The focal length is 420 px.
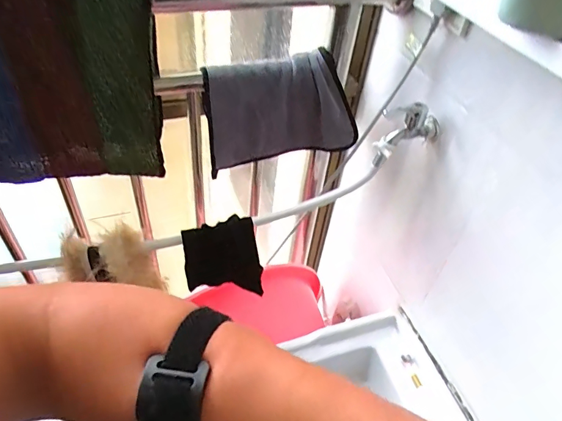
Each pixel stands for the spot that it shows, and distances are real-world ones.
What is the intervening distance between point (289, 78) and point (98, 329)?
0.56m

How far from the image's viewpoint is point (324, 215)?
3.508 feet

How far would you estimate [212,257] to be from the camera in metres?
0.72

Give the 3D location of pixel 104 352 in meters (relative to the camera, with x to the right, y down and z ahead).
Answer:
(-0.098, 0.079, 0.235)

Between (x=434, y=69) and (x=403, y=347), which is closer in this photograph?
(x=434, y=69)

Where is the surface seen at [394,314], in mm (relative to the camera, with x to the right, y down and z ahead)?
(224, 204, 832)

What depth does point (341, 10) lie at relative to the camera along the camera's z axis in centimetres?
65.6

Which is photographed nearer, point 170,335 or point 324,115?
point 170,335

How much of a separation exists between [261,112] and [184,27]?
0.619ft

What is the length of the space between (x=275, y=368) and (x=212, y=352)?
3.7 centimetres

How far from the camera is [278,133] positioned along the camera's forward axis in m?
0.77

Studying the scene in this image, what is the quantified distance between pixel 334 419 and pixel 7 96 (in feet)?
1.86

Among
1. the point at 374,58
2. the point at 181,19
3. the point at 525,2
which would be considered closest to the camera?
the point at 525,2

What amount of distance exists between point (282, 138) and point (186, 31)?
9.51 inches

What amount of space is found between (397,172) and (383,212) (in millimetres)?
102

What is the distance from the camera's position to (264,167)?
32.95 inches

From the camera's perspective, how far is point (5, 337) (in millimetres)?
226

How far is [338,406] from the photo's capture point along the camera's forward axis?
0.21 m

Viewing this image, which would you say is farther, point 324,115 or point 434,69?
point 324,115

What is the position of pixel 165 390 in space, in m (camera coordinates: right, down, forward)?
(-0.062, 0.097, 0.228)

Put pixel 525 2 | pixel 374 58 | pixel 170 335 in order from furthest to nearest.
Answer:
1. pixel 374 58
2. pixel 525 2
3. pixel 170 335

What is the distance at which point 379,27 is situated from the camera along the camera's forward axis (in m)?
0.75

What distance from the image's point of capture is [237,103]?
723mm
